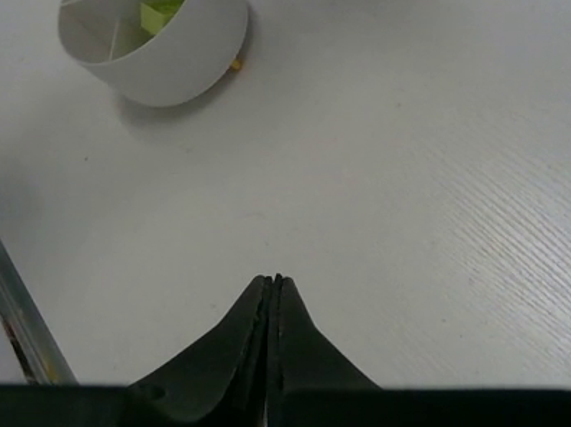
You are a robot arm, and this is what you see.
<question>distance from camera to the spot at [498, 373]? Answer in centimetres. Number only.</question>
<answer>33.2</answer>
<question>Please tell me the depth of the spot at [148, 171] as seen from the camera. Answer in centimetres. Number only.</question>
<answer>51.4</answer>
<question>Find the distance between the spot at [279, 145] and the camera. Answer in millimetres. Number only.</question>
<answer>459</answer>
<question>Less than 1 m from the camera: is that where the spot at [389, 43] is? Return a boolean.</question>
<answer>True</answer>
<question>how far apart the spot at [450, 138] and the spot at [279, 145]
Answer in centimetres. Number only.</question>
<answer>13.7</answer>
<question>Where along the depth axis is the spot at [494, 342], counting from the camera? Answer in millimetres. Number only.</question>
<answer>338</answer>
